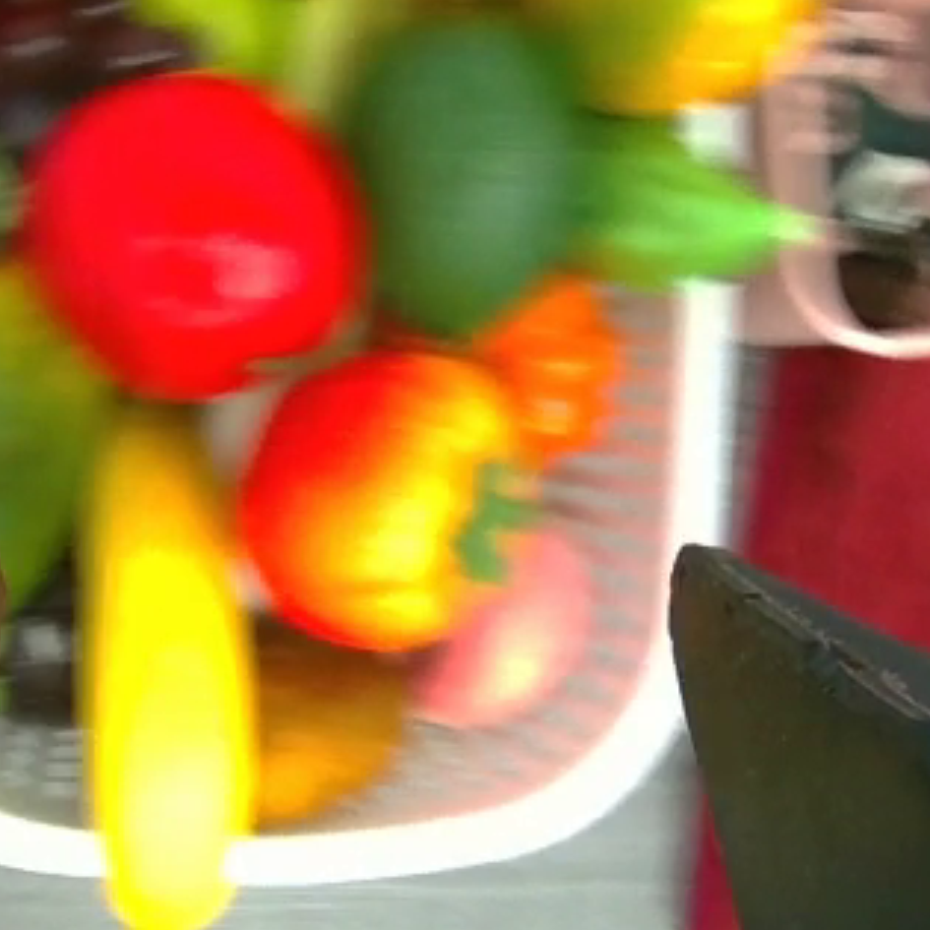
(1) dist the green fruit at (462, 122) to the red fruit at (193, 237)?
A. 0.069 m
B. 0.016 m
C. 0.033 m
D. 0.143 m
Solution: A. 0.069 m
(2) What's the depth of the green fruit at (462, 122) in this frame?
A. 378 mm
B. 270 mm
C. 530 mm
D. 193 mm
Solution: B. 270 mm
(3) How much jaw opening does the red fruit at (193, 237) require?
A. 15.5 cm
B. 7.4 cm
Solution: B. 7.4 cm
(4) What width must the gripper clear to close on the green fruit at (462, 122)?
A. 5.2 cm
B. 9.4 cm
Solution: A. 5.2 cm
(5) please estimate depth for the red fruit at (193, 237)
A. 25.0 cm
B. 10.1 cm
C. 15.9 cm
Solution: A. 25.0 cm
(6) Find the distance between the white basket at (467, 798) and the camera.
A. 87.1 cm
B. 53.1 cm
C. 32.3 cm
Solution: C. 32.3 cm
